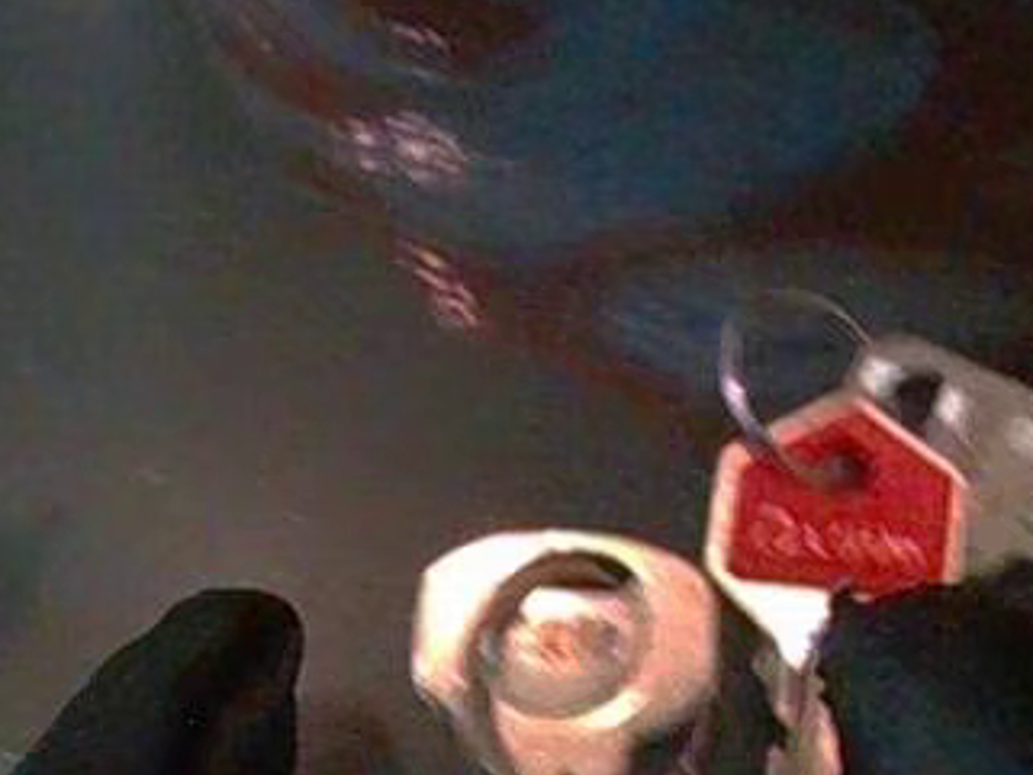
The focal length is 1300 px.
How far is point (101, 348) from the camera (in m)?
0.13
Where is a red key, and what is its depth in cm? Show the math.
Pixel: (873, 528)
Opposite edges: (716, 495), (963, 495)
Size in pixels = 963 − 716 = 247 px
Actual size ≈ 2.0 cm
Depth = focal length × actual size ÷ size in pixels = 1300 × 2.0 ÷ 247 = 10.5 cm
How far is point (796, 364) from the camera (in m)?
0.12
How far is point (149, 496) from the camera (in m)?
0.13
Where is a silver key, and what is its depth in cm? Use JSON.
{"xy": [567, 651], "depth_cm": 10.3}
